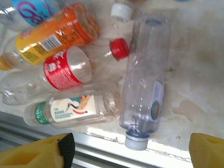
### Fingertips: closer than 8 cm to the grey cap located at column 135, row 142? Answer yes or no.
No.

